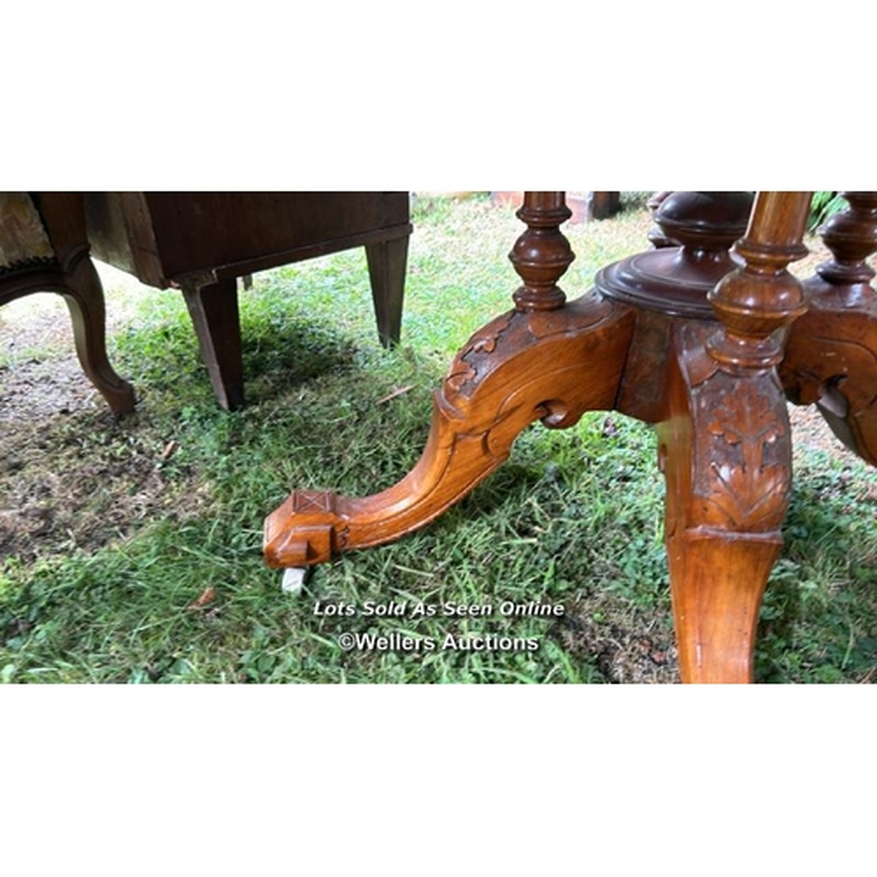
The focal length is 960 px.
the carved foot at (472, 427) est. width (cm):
9
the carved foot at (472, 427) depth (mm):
859
